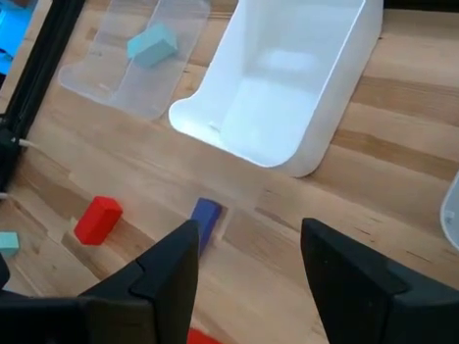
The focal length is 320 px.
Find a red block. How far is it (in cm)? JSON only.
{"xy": [103, 214], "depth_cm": 40.3}
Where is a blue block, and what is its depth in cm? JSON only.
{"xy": [151, 47], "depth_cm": 40.7}
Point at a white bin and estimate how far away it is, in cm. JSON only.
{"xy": [264, 108], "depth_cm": 34.5}
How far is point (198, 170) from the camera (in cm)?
37.4
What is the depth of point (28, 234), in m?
0.52
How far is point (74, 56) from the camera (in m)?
0.56
